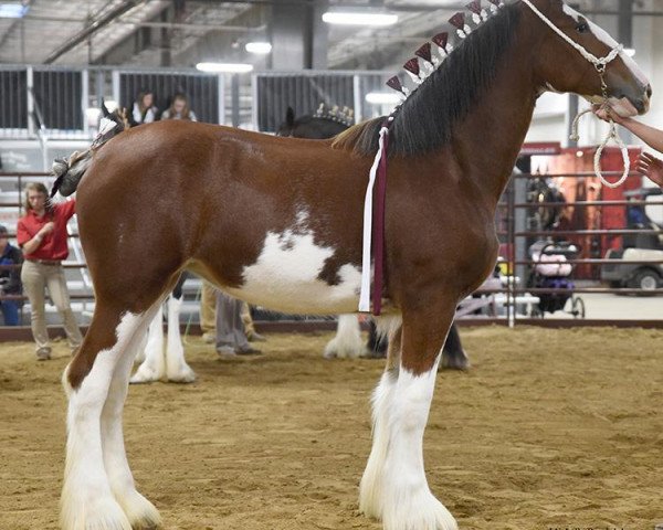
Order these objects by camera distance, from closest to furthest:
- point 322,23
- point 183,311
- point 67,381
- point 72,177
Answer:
1. point 67,381
2. point 72,177
3. point 183,311
4. point 322,23

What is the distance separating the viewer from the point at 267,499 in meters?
4.06

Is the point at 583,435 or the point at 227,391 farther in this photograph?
the point at 227,391

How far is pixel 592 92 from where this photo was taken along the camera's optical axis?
3.88 m

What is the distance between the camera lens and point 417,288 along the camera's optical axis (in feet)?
11.9

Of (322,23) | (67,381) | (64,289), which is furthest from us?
(322,23)

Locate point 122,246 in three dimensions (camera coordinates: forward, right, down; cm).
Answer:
(360, -82, -7)

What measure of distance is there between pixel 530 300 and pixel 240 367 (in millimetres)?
4433

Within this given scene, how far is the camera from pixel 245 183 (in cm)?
368

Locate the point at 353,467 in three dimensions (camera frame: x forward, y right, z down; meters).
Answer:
(4.69, 0.11, 1.03)

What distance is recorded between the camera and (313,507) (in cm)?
395

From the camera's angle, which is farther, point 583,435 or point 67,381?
point 583,435

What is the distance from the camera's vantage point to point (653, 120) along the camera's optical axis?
2323cm

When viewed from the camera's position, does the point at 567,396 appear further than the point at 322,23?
No

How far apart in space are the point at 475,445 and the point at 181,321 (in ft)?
24.0

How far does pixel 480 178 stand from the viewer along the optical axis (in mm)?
3848

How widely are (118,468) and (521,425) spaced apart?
290 cm

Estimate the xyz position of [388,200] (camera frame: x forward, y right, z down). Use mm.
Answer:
(3676, 227, -258)

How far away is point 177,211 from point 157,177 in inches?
6.5

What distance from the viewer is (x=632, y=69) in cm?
384

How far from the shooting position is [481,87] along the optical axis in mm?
3893

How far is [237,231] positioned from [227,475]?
4.82ft

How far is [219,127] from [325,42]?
17.2m
